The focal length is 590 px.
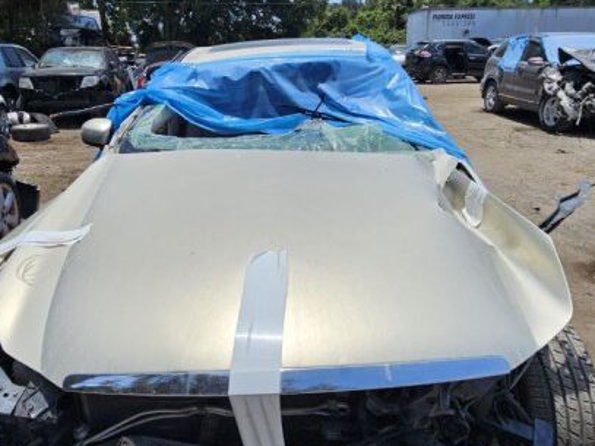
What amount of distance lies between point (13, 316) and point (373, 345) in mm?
1144

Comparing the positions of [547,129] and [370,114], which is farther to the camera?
[547,129]

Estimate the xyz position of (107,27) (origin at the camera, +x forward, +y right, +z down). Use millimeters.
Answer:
(32526, -10874, -11210)

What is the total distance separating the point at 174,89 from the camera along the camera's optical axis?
3642 millimetres

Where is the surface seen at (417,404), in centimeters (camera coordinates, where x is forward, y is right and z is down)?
(173, 33, 51)

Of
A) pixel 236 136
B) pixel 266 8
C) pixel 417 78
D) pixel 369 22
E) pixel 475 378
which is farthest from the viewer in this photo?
pixel 369 22

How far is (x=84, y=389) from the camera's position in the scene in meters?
1.57

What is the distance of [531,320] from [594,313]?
2417 millimetres

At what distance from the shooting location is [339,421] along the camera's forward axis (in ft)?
5.89

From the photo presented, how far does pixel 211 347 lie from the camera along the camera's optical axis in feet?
5.42

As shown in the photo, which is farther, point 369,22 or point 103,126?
point 369,22

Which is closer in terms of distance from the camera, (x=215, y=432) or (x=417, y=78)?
(x=215, y=432)

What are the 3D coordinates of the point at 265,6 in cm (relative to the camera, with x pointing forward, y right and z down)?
(3381, -188, -1265)

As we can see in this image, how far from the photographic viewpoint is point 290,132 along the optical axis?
3.25 m

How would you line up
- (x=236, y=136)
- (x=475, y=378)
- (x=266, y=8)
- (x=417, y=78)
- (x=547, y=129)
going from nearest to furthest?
1. (x=475, y=378)
2. (x=236, y=136)
3. (x=547, y=129)
4. (x=417, y=78)
5. (x=266, y=8)

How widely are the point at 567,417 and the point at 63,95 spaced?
36.9 feet

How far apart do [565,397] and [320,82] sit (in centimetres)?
232

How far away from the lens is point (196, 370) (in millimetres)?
1598

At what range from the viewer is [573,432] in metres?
2.07

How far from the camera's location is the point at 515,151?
923 centimetres

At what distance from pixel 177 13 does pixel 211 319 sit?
1331 inches

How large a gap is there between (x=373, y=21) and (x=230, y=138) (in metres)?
49.5

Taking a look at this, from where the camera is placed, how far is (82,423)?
1.76 m
